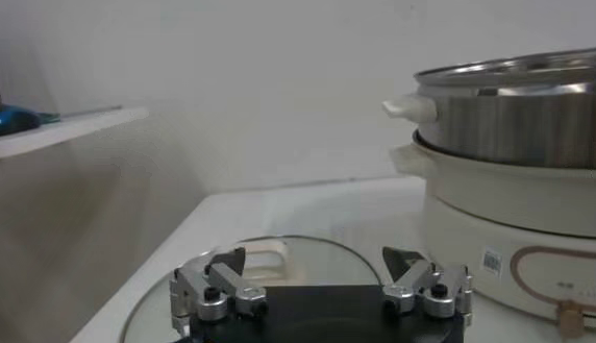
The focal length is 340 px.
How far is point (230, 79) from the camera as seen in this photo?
0.69m

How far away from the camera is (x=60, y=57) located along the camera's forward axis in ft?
2.32

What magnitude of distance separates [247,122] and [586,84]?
1.878 ft

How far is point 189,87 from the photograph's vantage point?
0.70 meters

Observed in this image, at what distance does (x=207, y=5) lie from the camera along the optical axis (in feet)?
2.14

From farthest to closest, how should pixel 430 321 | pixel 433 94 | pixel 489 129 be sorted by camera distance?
pixel 433 94, pixel 489 129, pixel 430 321

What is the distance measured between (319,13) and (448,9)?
0.768ft

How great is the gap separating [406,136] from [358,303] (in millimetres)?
584

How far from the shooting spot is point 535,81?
0.25 meters

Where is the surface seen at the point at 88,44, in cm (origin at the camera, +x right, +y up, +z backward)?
(-43.1, 26.0, -69.5)

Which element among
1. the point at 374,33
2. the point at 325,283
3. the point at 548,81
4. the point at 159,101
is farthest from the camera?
the point at 159,101

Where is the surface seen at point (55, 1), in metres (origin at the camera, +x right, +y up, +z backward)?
(-0.484, 0.338, -0.675)

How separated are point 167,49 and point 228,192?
0.32 m

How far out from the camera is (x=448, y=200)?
34.6cm

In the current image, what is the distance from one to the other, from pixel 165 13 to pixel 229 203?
0.39 metres

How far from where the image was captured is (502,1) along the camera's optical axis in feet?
1.99

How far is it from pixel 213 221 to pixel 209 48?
339 mm

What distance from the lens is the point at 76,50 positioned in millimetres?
700

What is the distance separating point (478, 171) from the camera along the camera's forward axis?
0.985ft

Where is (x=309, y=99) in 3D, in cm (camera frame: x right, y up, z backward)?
(2.3, 14.4, -68.9)

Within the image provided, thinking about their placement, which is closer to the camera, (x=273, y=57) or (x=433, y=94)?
(x=433, y=94)

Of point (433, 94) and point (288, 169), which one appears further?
point (288, 169)

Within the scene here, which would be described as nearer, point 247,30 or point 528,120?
point 528,120
